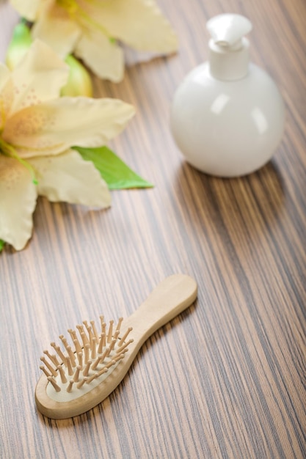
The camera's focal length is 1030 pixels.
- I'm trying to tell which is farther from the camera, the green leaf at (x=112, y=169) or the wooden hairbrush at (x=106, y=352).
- The green leaf
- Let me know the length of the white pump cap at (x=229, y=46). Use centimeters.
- 5.1 cm
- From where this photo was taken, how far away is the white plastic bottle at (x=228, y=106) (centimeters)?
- 79.9 cm
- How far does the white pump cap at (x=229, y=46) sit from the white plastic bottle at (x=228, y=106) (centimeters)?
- 4.6 cm
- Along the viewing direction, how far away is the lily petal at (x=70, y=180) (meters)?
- 0.825 m
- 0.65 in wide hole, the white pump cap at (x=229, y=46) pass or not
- No
